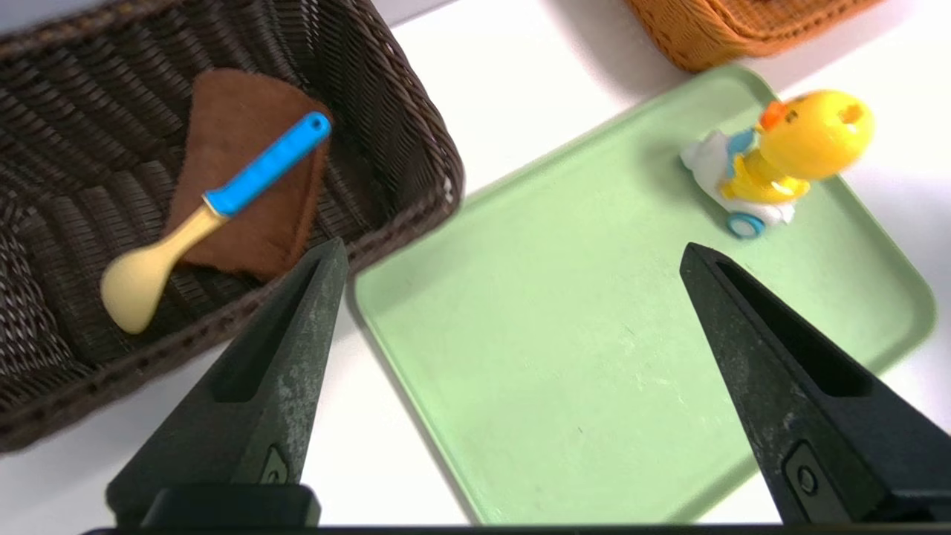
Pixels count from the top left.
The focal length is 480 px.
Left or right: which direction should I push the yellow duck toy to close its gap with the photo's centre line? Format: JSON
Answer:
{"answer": "left"}
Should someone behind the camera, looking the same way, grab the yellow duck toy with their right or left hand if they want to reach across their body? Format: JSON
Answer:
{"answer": "left"}
